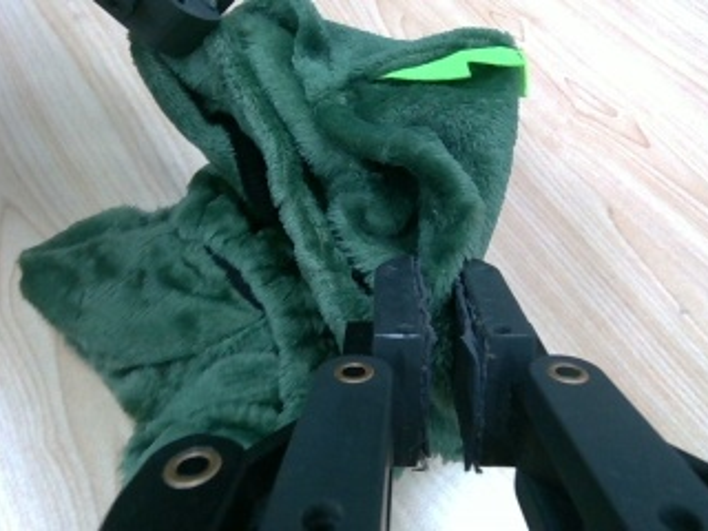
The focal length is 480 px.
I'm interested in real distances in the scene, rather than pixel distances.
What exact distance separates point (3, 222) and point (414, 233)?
0.198 m

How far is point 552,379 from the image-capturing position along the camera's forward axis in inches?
2.63

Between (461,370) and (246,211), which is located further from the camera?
(246,211)

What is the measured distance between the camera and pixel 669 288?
20.4 cm

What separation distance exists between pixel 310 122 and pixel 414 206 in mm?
39

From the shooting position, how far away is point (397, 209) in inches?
4.79

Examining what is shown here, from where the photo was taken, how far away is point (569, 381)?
0.066 meters

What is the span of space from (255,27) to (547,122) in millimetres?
174

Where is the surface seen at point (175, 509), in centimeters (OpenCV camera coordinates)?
(-1.9, 2.6, 5.2)

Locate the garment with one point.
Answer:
(290,222)

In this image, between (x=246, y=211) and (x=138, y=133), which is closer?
(x=246, y=211)

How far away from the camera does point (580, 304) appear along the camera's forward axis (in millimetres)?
201

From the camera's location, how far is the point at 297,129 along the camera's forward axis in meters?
0.132

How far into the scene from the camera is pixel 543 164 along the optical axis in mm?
238

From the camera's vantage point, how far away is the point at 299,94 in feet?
0.448

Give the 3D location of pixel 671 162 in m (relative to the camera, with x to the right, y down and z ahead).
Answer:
(0.167, -0.054, 0.239)

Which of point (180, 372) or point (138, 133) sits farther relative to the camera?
point (138, 133)

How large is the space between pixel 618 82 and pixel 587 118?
1.53 inches
